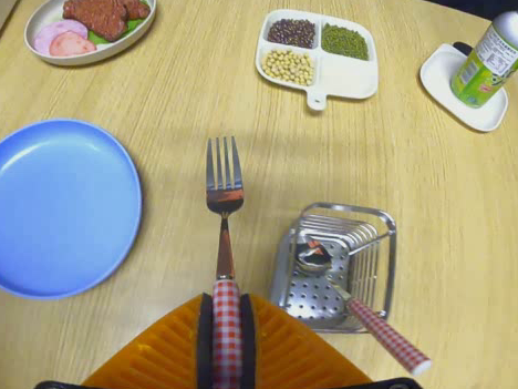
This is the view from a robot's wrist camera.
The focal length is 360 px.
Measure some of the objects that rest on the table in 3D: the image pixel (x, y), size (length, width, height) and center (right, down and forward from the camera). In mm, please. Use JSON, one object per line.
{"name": "white divided tray", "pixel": [340, 77], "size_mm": [144, 138, 18], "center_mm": [72, -162, 403]}
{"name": "plate of food", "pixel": [320, 55], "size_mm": [178, 148, 19], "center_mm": [74, -180, 409]}

